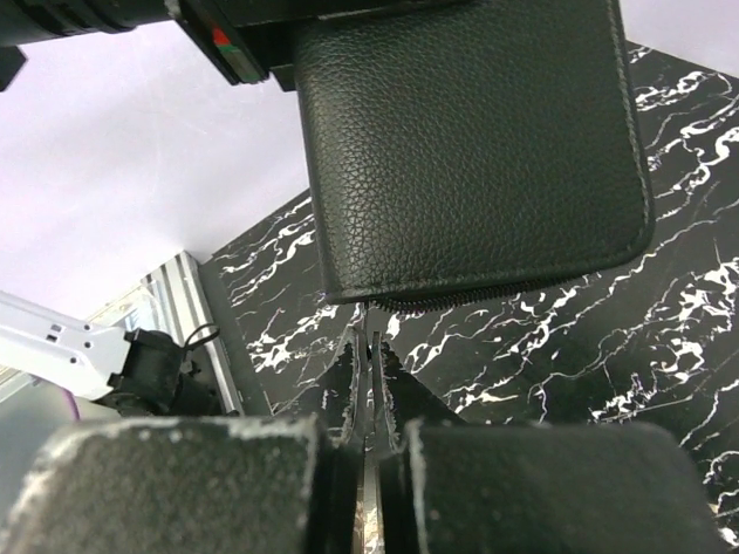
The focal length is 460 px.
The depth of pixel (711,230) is 0.465 m.
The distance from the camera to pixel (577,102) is 0.133 m.
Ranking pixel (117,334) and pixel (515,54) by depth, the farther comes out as pixel (117,334).
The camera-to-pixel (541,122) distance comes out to 0.133 m.
